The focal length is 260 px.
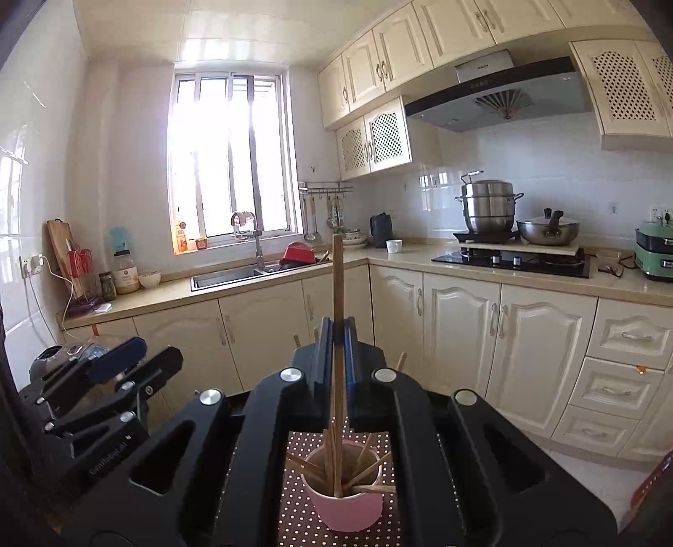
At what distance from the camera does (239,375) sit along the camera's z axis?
113.3cm

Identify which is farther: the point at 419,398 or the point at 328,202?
the point at 328,202

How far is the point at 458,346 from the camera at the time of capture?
3.480ft

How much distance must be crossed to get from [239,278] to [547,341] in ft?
4.62

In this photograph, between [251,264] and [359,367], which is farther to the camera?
[251,264]

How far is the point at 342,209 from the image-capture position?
6.778ft

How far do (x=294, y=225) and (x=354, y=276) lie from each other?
72.3cm

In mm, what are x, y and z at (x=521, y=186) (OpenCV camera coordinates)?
(1022, -409, 1142)

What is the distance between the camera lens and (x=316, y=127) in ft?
6.20

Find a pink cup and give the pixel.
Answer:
(347,509)

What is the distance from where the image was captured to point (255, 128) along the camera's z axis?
69.06 inches

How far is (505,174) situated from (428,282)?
2.643ft

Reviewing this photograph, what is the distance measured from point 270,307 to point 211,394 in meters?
1.19

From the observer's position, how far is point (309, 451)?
32.2cm

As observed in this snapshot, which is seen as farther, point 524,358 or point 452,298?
point 452,298

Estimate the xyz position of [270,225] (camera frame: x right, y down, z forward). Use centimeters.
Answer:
(-50.4, -25.6, 189.0)

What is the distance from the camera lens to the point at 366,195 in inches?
85.29

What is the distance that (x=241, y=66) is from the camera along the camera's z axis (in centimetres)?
151.2
